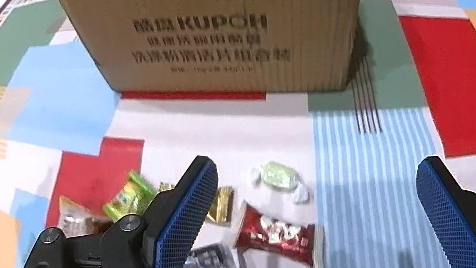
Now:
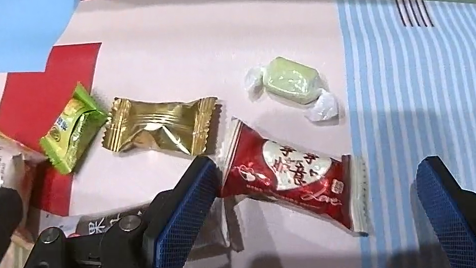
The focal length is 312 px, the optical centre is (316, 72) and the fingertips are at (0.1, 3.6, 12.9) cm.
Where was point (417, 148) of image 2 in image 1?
[362, 223]
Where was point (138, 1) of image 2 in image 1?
[169, 108]
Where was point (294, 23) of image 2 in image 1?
[282, 134]
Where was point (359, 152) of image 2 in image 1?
[322, 223]
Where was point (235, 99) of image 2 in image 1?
[243, 187]
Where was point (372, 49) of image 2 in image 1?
[334, 152]
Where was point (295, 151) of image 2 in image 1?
[280, 221]
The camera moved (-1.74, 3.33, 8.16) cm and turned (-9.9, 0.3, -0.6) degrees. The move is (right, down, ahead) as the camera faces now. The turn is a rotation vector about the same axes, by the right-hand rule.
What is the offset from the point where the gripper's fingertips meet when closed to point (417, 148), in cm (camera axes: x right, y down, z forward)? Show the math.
In image 1: (362, 223)
Lens distortion: large, but it has little effect on this depth
Without the rotation = (362, 223) rotated by (9.9, -0.3, 0.6) degrees = (356, 161)
Parallax in x = 356 − 417 = -61 px
Pixels from centre = 356 − 316 = 40 px
Depth = (focal length × move right − pixels from centre × move ahead) ÷ parallax = (312 × (-1.74) − 40 × 8.16) ÷ (-61) = (-542.88 − 326.4) ÷ (-61) = -869.28 ÷ (-61) = 14.3 cm
Right of the camera ≈ 4.9 cm
Down from the camera ≈ 3.7 cm
Offset = (right, down, depth) − fingertips = (4.9, 3.7, 14.3) − (0.1, 3.6, 12.9) = (4.8, 0.1, 1.4) cm
Between the fingers? maybe
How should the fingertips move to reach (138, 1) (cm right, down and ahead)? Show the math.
In image 1: (169, 108)
Lens distortion: too large to triangulate
Depth by eye ≈ 17.8 cm
Right of the camera ≈ -11.8 cm
Down from the camera ≈ -4.7 cm
Offset = (right, down, depth) − fingertips = (-11.8, -4.7, 17.8) − (0.1, 3.6, 12.9) = (-11.9, -8.3, 4.9) cm
Between the fingers? no
